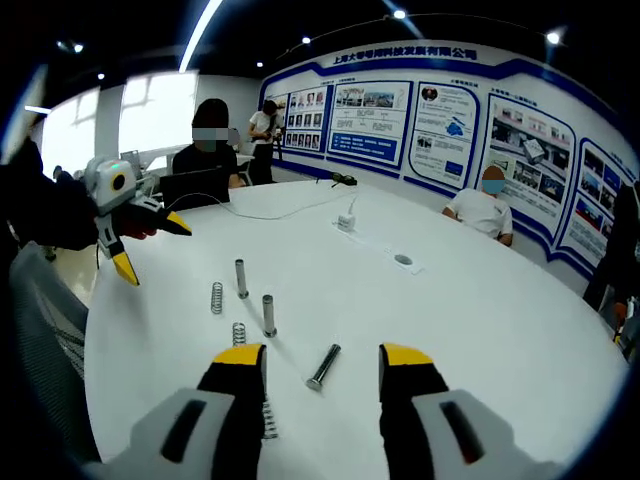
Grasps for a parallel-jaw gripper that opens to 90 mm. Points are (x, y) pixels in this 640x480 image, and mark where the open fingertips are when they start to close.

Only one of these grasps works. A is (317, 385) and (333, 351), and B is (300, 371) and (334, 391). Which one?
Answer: B

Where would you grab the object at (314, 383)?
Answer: [[312, 359], [338, 374]]

